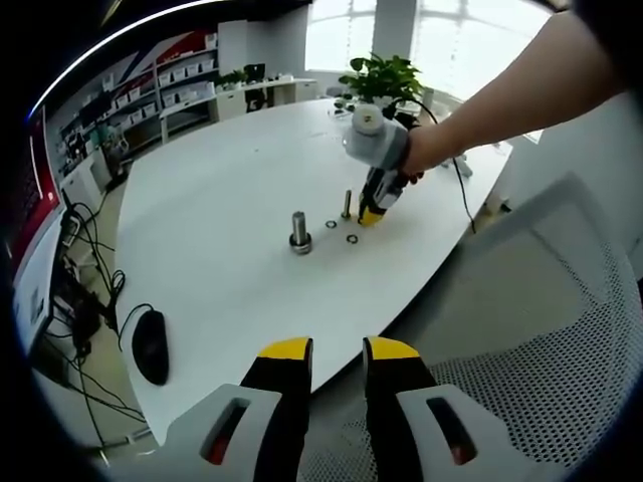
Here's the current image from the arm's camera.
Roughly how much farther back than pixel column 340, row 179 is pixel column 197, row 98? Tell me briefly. The gap is 1.696m.
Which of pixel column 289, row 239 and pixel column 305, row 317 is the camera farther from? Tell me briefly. My answer is pixel column 289, row 239.
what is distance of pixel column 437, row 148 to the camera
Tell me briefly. The camera is 0.238m from pixel column 437, row 148.
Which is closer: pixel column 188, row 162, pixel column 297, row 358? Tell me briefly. Pixel column 297, row 358.
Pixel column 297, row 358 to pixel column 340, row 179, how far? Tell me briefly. I get 0.451m.
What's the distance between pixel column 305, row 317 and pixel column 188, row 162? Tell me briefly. They're about 0.673m apart.
